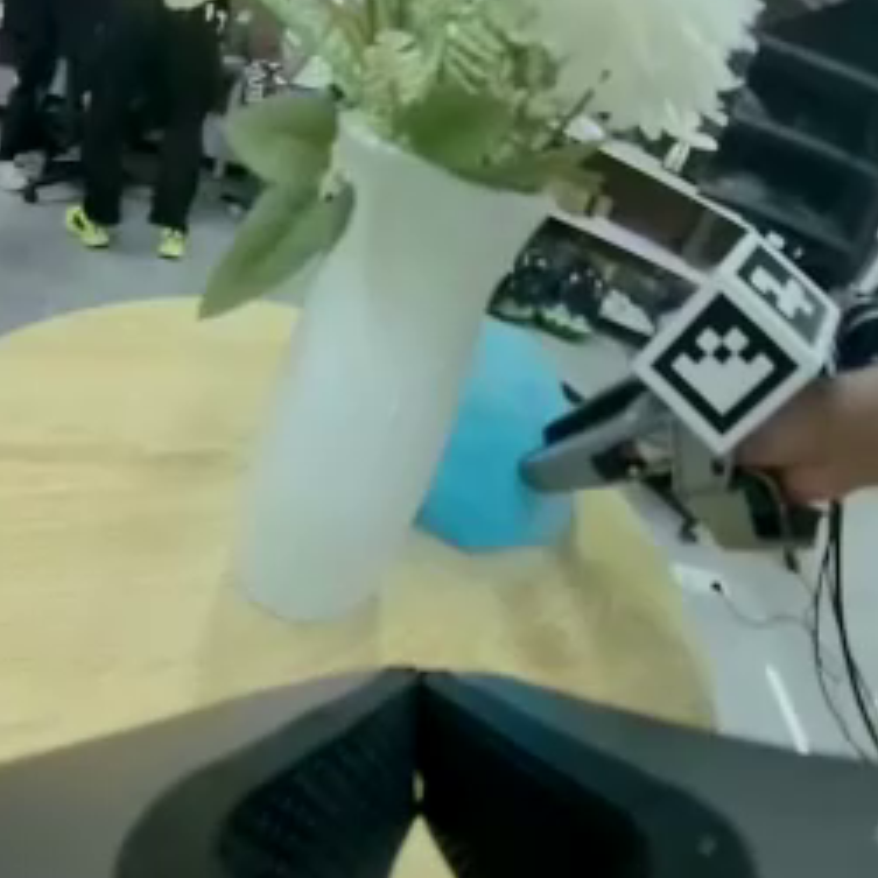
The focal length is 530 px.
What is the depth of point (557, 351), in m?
2.631
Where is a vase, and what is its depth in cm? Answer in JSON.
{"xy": [351, 383], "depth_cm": 19.4}
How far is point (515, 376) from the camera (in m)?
0.359
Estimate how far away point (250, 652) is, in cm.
25.1
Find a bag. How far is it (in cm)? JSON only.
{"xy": [491, 487], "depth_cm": 34.1}
